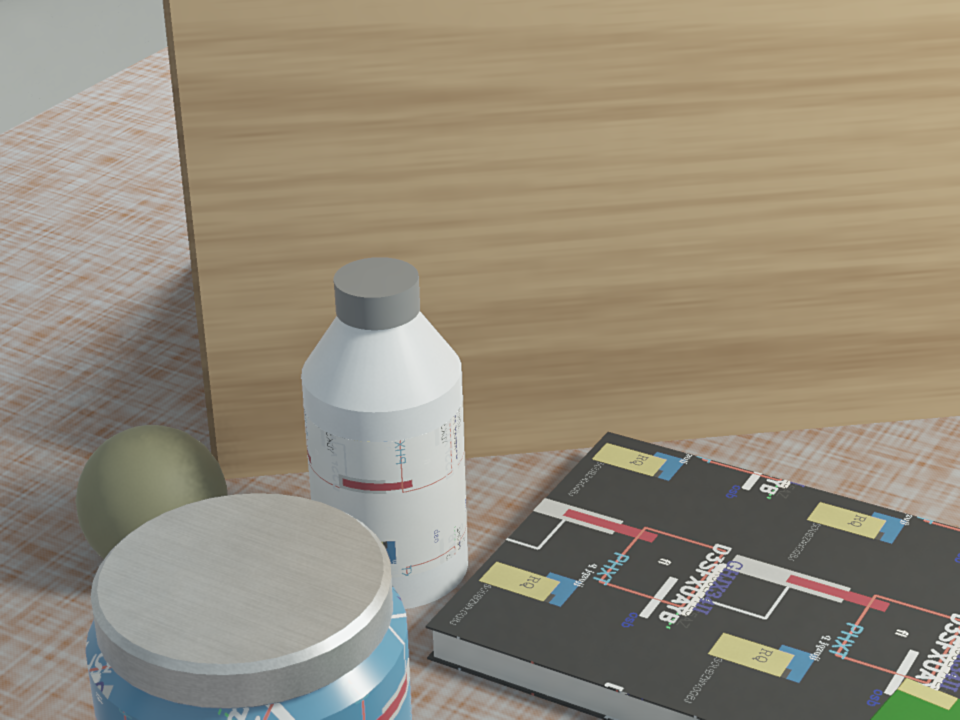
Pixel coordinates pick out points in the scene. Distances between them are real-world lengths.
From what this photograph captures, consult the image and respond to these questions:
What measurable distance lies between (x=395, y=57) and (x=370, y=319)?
0.106 meters

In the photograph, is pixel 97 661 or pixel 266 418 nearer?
pixel 97 661

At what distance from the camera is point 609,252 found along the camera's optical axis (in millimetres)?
815

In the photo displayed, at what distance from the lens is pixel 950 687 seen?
0.699m

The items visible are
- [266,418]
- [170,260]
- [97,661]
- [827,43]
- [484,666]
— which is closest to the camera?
[97,661]

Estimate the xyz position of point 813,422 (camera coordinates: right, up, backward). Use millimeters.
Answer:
(139, -26, -867)

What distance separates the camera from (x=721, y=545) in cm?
77.3

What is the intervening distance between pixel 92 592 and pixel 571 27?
305 millimetres

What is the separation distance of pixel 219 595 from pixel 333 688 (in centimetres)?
4.1

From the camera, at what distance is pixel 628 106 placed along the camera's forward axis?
784 millimetres

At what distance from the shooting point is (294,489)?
2.752 ft

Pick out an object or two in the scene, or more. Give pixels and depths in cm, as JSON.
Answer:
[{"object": "bottle", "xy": [390, 426], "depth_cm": 72.8}, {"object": "ball", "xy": [142, 482], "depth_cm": 75.7}]

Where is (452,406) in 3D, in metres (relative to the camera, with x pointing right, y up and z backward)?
(-0.010, -0.017, -0.742)

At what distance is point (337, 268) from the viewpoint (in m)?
0.804

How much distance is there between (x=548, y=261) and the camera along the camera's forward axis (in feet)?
2.670

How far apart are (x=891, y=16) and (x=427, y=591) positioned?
0.906ft

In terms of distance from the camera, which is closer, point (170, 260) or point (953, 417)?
point (953, 417)

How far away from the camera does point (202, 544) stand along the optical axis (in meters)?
0.585
